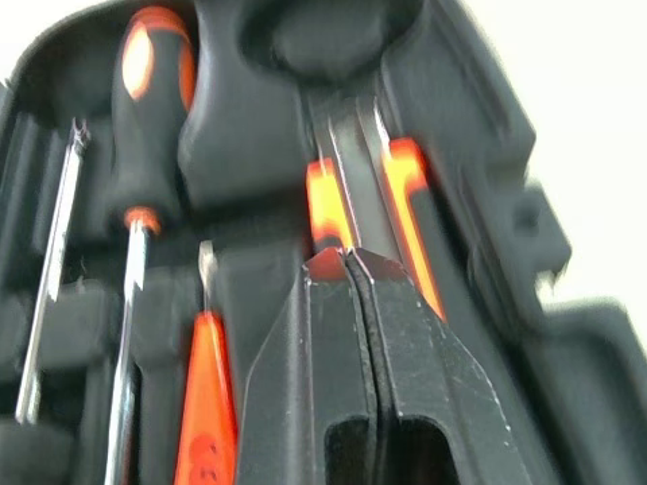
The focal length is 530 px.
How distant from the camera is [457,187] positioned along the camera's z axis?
0.12m

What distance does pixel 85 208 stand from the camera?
147 mm

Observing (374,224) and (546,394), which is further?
(374,224)

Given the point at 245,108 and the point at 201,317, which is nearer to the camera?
the point at 201,317

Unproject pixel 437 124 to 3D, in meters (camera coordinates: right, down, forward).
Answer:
(0.027, -0.029, 0.129)

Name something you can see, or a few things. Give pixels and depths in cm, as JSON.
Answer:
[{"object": "open black plastic tool case", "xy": [464, 76], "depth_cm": 13.5}]

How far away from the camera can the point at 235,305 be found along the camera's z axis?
0.11m

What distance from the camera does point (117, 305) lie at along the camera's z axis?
4.75 inches

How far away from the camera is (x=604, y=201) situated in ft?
0.45

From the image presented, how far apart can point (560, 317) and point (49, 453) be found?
10.1 centimetres

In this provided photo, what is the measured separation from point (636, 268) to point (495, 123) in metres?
0.05

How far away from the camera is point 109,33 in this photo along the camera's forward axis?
180mm

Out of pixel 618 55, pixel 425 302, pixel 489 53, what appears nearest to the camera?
pixel 425 302

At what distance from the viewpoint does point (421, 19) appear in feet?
0.49

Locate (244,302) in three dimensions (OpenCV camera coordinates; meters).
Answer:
(-0.017, 0.013, 0.113)

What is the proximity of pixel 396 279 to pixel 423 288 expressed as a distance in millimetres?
30

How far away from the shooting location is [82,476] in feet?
0.34

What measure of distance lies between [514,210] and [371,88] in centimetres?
5.8
